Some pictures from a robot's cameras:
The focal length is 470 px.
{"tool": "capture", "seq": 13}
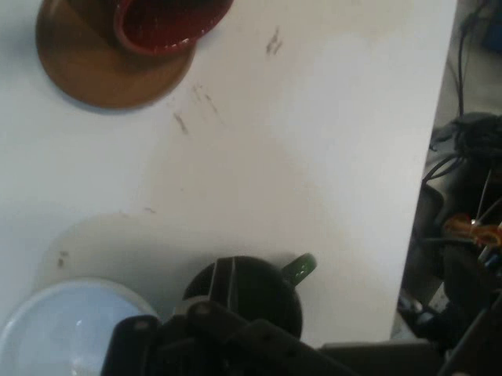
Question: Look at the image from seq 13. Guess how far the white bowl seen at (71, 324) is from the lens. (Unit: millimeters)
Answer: ~416 mm

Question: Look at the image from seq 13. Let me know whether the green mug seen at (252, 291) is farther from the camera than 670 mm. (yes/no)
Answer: no

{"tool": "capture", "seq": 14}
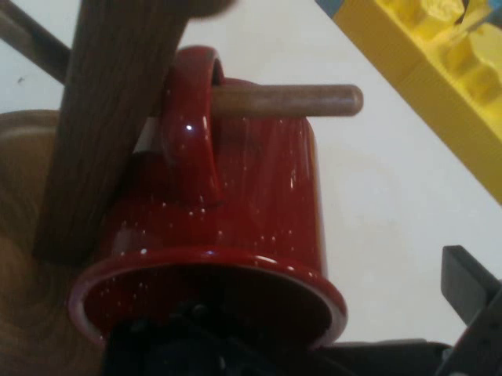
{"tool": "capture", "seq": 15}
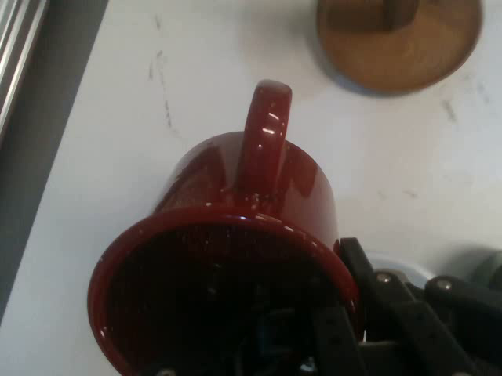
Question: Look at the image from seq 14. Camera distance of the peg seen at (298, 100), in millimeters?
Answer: ~143 mm

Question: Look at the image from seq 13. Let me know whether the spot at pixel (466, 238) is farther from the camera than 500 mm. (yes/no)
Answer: yes

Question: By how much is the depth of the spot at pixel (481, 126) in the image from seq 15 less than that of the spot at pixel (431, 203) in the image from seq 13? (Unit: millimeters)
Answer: 375 mm

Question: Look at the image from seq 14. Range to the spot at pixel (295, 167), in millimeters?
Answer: ~188 mm

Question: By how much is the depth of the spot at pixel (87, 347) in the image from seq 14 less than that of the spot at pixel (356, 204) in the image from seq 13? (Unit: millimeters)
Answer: 209 mm

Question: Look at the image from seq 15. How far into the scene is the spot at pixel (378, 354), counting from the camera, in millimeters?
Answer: ~108 mm

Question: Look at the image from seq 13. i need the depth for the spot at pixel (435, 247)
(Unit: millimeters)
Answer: ~767 mm

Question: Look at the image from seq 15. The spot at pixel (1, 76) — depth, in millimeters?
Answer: ~495 mm

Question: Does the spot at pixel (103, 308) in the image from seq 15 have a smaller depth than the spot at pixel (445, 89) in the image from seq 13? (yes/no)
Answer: yes

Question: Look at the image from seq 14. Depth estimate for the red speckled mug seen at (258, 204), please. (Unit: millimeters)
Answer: ~165 mm

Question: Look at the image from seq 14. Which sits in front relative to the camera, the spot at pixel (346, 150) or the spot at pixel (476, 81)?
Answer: the spot at pixel (346, 150)

